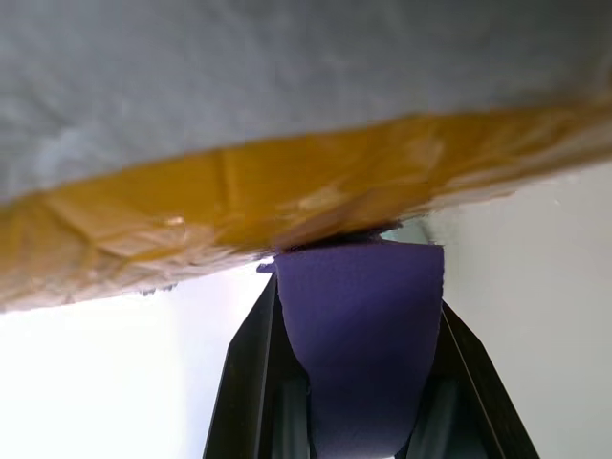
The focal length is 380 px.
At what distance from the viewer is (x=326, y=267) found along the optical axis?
0.060m

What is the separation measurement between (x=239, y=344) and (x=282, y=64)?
4.9cm

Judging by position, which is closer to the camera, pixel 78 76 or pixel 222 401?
pixel 78 76

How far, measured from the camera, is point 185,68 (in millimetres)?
39

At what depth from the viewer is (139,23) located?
0.037m

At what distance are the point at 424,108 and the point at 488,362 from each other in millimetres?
47

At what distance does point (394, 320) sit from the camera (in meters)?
0.061

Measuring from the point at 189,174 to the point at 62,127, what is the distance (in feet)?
0.048

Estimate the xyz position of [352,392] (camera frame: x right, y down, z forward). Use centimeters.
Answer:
(0.8, 2.7, 6.4)

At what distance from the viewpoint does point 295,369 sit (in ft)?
0.205

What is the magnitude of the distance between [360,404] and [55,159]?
5.8cm

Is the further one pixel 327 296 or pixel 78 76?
pixel 327 296

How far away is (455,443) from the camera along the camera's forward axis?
0.062 metres

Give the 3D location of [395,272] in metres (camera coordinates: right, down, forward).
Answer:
(0.014, 0.006, 0.059)

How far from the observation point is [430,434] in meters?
0.064

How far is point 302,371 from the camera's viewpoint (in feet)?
0.206

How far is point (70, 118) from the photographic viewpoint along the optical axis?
0.041 meters

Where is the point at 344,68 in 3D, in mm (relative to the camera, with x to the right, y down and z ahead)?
(4, -18, 41)

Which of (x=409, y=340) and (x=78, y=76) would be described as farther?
(x=409, y=340)

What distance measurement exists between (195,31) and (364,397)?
0.059 metres
